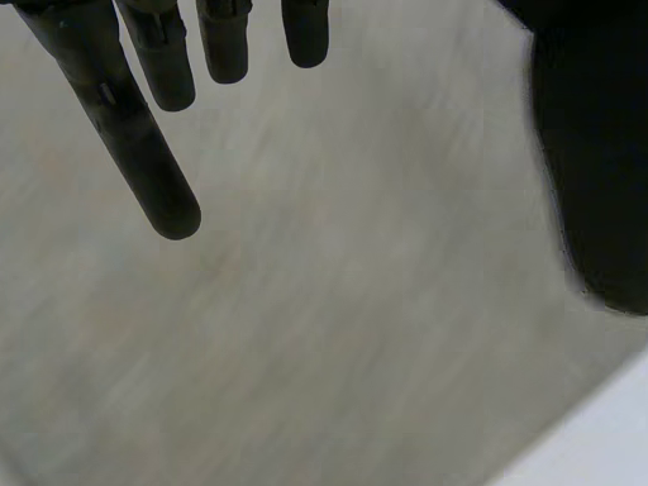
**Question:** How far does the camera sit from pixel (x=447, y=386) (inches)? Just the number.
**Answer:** 22.9

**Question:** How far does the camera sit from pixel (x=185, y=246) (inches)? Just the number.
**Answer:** 21.8

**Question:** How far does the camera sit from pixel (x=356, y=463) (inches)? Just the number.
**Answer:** 22.1

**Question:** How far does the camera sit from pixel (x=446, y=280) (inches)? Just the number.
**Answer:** 23.4

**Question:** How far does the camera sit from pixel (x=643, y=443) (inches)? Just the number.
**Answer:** 18.7

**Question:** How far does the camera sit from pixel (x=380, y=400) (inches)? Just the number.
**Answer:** 22.5

